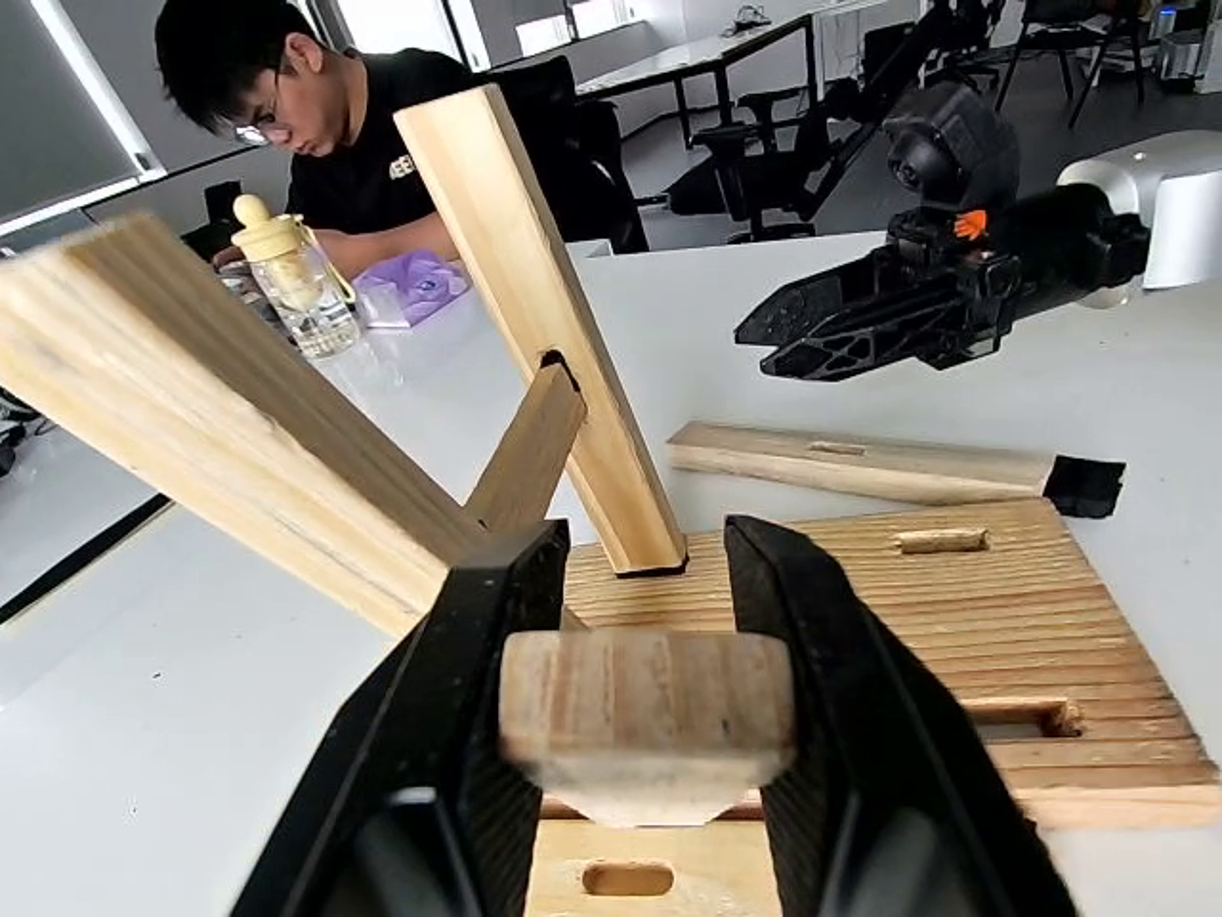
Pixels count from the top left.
So how far away from us is the short wooden crossbar at pixel (648, 713) in this picture? 6.1 cm.
teleop here, will the short wooden crossbar at pixel (648, 713) fit between the pads at 6 cm open? Reply YES or NO. YES.
